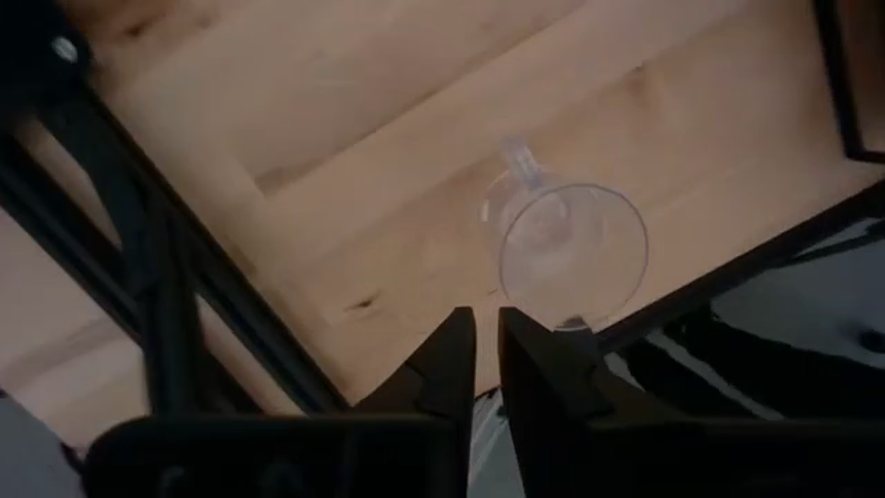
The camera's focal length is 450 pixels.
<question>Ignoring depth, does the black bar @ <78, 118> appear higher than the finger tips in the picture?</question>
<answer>yes</answer>
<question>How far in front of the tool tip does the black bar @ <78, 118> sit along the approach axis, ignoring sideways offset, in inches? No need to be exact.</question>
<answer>approx. 6 in</answer>
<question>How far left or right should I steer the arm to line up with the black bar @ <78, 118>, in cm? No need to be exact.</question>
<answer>left: 21 cm</answer>
